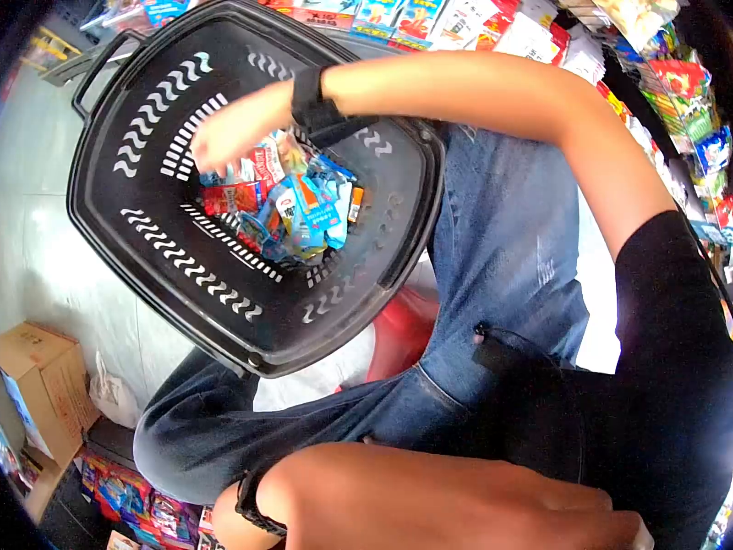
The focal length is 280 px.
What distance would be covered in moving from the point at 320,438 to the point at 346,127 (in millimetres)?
307

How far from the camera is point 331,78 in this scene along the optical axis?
6.60 inches

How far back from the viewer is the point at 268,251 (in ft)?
1.926

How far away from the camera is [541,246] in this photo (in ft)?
0.770

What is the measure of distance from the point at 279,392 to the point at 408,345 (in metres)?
0.484

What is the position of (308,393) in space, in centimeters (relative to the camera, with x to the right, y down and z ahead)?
(-17.2, 34.1, 75.0)

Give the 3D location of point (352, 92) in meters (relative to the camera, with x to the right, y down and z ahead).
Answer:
(-0.012, -0.133, 0.173)

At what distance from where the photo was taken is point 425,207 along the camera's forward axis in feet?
1.012

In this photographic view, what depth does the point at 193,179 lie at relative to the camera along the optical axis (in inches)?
20.53

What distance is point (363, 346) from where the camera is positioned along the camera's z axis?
2.559 feet

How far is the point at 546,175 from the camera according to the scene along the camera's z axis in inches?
8.10

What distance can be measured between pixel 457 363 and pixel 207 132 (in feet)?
1.135

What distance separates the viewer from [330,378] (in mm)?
757

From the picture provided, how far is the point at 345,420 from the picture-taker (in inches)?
10.56

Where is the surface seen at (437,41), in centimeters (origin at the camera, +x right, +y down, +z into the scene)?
(13.9, -49.7, 42.6)
